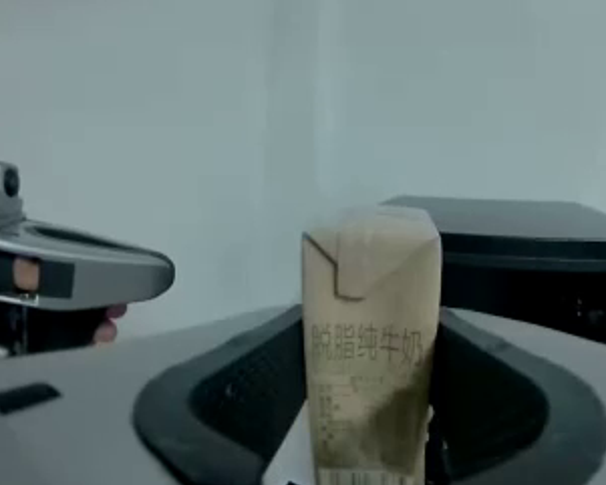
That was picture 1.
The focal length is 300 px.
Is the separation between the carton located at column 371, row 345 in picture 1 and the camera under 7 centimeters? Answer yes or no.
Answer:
no
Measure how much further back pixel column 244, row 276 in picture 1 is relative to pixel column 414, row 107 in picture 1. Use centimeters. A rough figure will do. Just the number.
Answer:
20
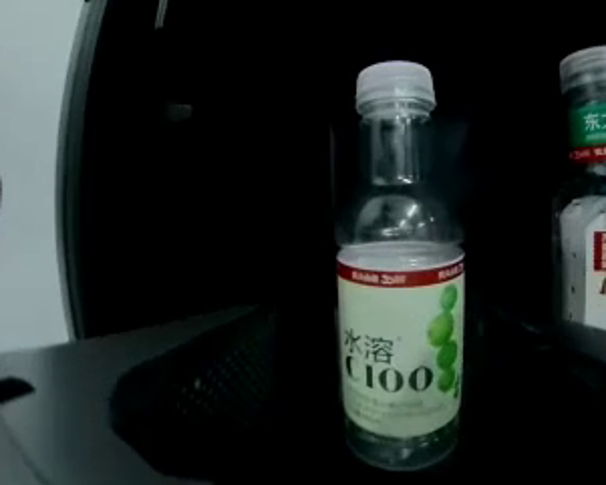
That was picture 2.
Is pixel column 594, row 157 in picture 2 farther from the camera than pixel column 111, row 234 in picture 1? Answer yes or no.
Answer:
no
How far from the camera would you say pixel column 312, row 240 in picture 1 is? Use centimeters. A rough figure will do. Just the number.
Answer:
10
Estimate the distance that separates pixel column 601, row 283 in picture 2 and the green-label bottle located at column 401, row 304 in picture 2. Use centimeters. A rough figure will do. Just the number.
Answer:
9
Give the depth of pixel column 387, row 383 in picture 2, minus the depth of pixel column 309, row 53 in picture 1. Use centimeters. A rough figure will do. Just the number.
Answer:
-49
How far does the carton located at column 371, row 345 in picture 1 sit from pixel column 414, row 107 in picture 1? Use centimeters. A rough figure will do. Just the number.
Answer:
60
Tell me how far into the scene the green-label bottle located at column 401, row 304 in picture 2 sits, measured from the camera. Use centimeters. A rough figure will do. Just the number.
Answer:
12
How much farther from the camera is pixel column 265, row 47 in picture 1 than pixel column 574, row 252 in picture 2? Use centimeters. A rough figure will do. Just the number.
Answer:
56
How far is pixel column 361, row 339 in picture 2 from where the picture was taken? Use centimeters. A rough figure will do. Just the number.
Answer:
13
